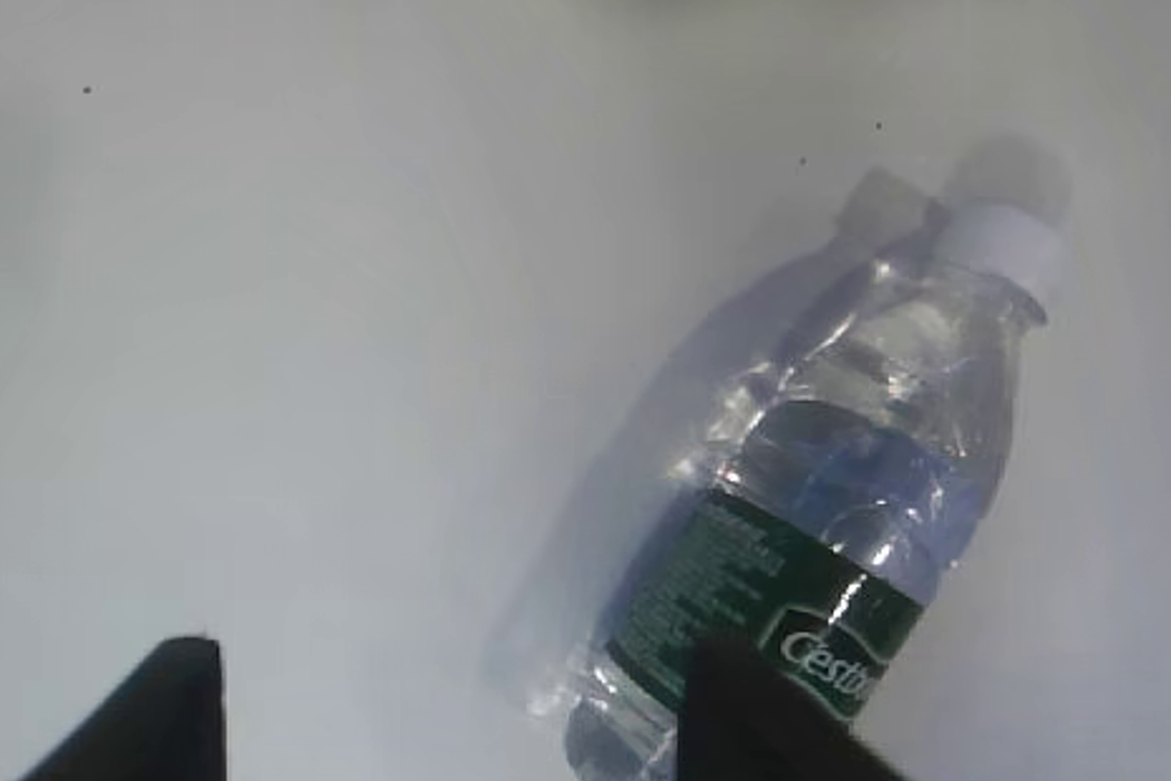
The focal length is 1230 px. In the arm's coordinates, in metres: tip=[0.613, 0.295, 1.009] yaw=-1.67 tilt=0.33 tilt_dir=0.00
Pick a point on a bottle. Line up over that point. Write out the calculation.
Bottle: at (842, 477)
Where the gripper would land: (467, 475)
Error right in the picture: about 0.090 m
Error up in the picture: about 0.006 m
Picture right, in the arm's axes = (cos(yaw), sin(yaw)) = (cos(-1.67), sin(-1.67)) = (-0.099, -0.995)
Picture up, in the arm's axes = (-sin(yaw), cos(yaw)) = (0.995, -0.099)
Move = error right * picture right + error up * picture up = 0.090 * (-0.099, -0.995) + 0.006 * (0.995, -0.099) = (-0.003, -0.090) m
Goal = tip + move = (0.613, 0.295) + (-0.003, -0.090) = (0.610, 0.205) m
Length of the move = sqrt((-0.003)^2 + (-0.090)^2) = 0.090 m
Lined up already (within 0.02 m)? 0.090 >= 0.02, so no
